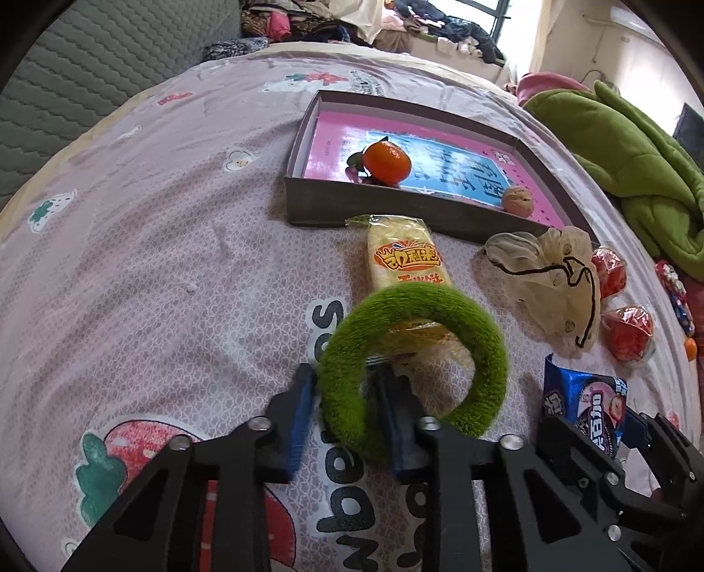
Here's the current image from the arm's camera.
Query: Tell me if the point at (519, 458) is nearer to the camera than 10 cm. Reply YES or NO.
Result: YES.
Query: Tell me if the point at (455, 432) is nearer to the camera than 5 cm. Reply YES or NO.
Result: NO.
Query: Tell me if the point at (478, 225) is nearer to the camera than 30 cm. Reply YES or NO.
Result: YES.
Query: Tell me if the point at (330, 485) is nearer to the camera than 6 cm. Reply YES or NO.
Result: NO.
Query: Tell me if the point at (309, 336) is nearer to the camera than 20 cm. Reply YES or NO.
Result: YES.
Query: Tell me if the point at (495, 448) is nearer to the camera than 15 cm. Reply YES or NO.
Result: YES.
